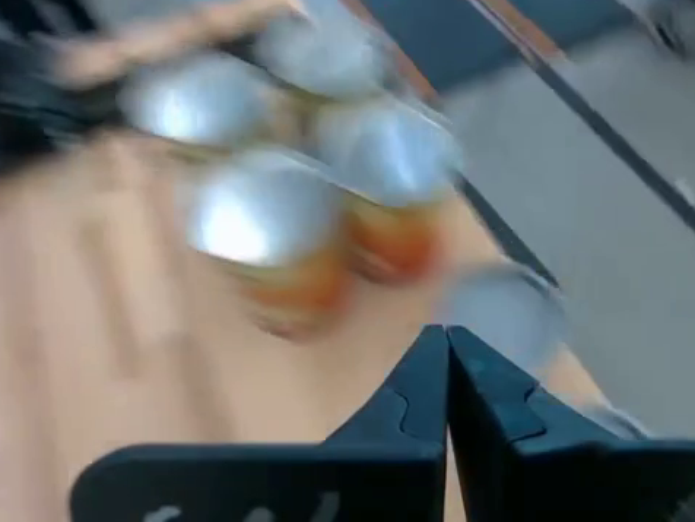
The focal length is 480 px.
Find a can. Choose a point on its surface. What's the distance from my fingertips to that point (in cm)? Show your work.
Where the fingertips would meet: at (452, 342), depth ≈ 10.9 cm
Can: at (266, 214), depth ≈ 22.2 cm
Ahead = object depth - fingertip depth = 22.2 - 10.9 = 11.3 cm
Right of the fingertips ≈ -7.6 cm
Down from the fingertips ≈ -4.0 cm
Straight-line distance = √(ahead² + right² + down²) = √(11.3² + (-7.6)² + (-4.0)²) = 14.2 cm
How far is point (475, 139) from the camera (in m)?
1.645
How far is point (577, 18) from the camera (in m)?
1.938
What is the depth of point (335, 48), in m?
0.278
